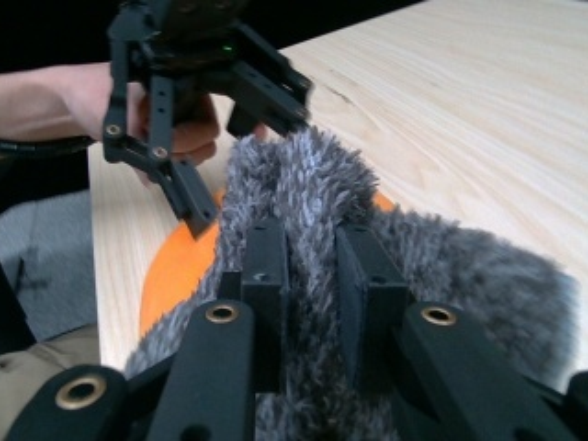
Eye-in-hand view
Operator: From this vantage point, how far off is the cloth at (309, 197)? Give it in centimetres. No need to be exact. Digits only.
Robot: 10
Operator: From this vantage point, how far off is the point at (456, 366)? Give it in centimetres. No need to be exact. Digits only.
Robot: 6
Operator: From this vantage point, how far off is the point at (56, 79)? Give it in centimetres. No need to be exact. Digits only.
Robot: 26
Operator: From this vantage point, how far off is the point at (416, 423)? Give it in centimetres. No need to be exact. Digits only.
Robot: 6
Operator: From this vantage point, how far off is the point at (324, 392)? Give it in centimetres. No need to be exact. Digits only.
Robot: 8
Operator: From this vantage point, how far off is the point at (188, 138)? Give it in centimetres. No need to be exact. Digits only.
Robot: 24
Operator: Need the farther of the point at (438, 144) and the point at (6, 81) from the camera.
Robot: point at (438, 144)
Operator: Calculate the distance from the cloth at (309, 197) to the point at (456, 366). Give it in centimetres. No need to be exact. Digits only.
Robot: 5
